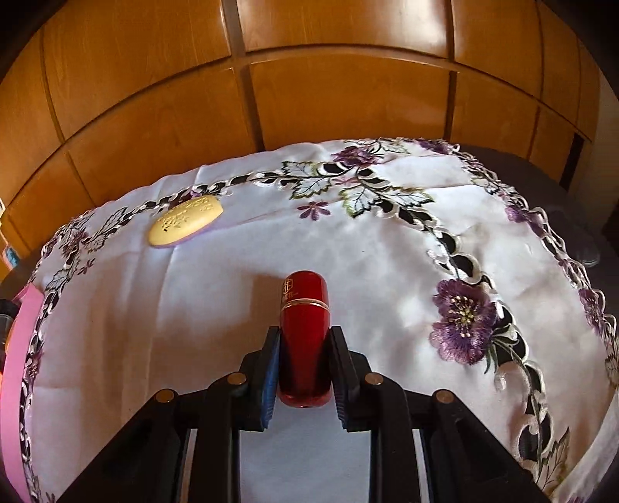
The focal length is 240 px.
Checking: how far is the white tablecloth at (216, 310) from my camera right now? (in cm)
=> 14.7
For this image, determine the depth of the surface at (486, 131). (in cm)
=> 36.3
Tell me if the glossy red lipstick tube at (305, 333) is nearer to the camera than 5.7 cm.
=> no
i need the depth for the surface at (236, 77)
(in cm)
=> 26.7
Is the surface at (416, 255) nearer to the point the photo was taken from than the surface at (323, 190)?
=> yes
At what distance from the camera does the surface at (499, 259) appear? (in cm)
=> 14.9
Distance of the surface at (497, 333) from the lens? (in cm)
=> 10.8
